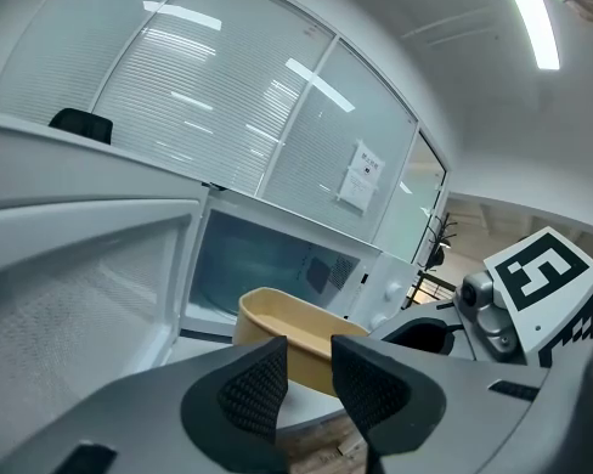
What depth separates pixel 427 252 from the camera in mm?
1925

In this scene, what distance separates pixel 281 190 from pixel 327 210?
36.6cm

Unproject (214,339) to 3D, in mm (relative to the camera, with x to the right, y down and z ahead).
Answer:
(-149, 181, 287)

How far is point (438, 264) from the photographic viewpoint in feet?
5.614

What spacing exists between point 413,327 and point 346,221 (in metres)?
1.282

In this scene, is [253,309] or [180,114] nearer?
[253,309]

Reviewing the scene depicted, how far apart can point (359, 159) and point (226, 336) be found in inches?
53.42

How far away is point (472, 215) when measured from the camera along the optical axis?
10.594 ft

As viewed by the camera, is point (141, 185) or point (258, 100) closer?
point (141, 185)

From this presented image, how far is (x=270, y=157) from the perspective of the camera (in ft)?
3.367

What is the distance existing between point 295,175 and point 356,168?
1.597 ft

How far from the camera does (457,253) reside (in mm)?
3842

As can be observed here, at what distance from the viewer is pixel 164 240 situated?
0.158 m

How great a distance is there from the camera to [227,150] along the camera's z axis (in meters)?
0.924

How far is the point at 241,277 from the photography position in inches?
18.26

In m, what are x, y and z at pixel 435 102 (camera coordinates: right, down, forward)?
(1.486, -1.507, 1.456)

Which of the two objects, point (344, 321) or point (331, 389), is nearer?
point (331, 389)

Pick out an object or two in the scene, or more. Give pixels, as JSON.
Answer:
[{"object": "container", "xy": [282, 331]}]
